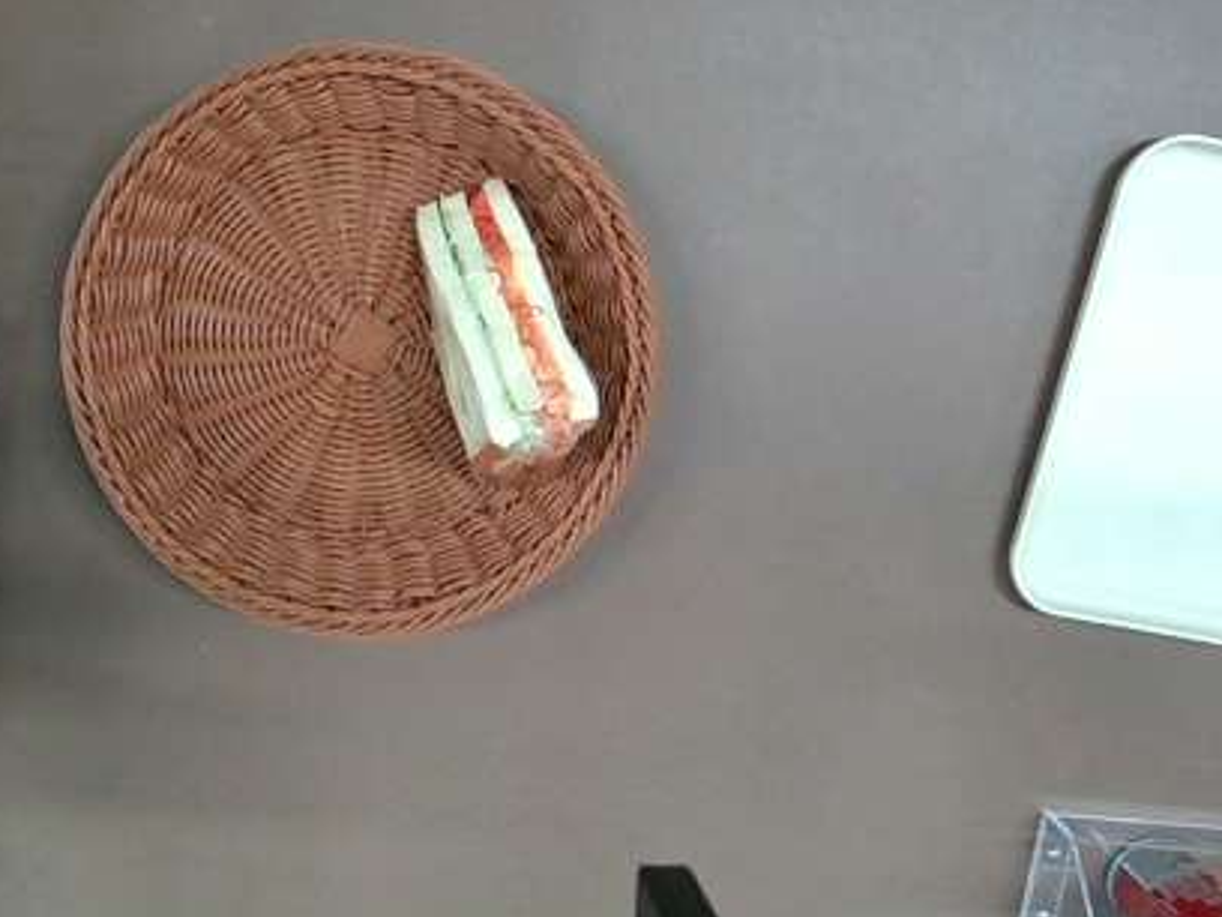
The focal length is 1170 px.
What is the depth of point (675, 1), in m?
0.587
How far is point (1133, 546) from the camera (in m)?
0.638
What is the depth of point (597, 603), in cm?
64.7
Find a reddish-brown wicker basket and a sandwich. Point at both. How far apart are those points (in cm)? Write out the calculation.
Reddish-brown wicker basket: pixel (262, 421), depth: about 61.2 cm
Sandwich: pixel (522, 391), depth: about 50.5 cm
Difference across the image: about 13.2 cm
Depth difference = 61.2 - 50.5 = 10.7 cm
Straight-line distance = sqrt(difference across the image^2 + depth difference^2) = sqrt(13.2^2 + 10.7^2) = 17.0 cm
